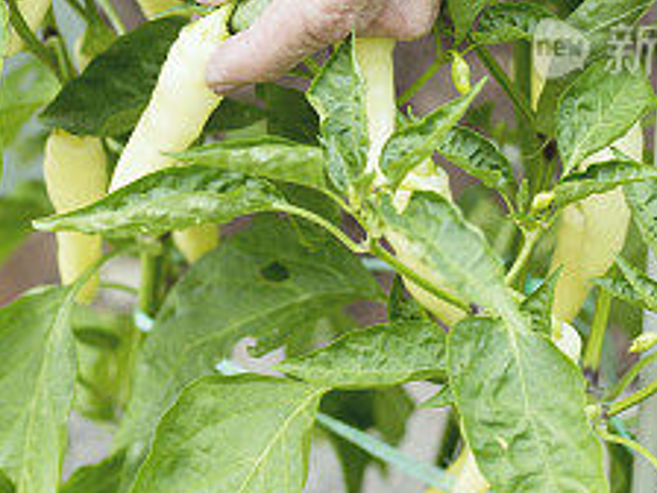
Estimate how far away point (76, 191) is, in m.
0.87
